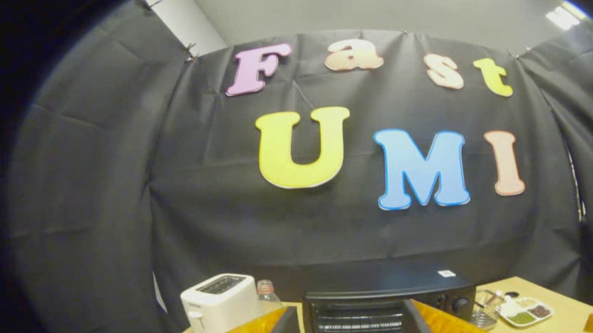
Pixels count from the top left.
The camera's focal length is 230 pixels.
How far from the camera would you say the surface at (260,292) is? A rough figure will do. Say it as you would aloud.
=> Thirty-nine centimetres.
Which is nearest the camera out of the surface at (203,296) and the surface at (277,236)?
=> The surface at (203,296).
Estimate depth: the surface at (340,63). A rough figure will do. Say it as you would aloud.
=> Ninety-four centimetres.
